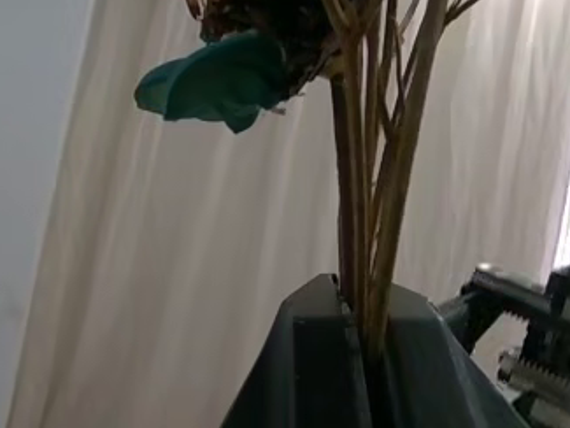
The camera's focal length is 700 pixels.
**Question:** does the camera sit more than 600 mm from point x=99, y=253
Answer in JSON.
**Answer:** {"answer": true}

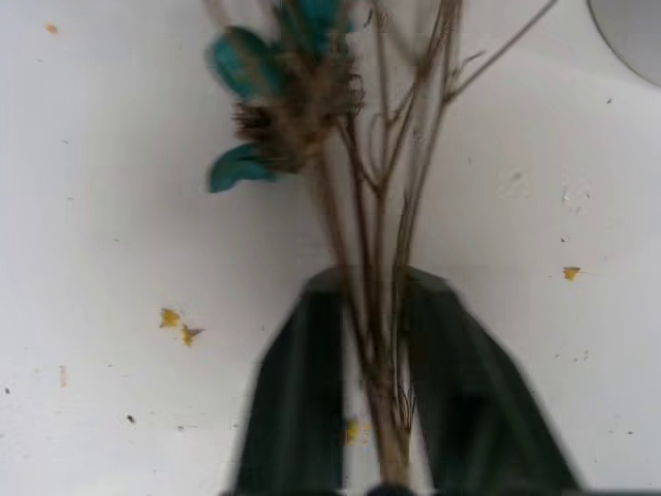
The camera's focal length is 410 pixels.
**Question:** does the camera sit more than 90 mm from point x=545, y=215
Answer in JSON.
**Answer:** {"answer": true}

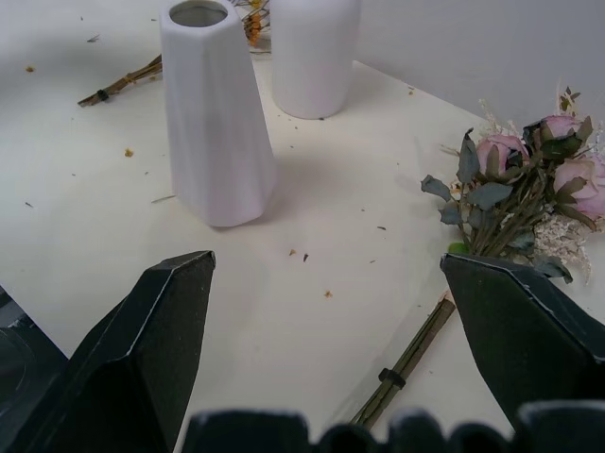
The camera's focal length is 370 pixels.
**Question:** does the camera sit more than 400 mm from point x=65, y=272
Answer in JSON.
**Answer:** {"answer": false}

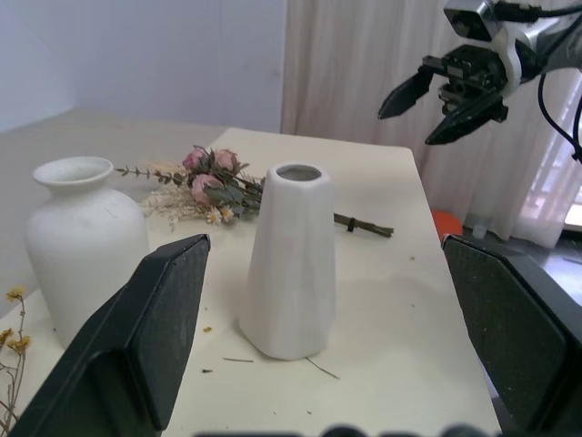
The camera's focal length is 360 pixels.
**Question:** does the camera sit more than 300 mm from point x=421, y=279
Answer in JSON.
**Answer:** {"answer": true}

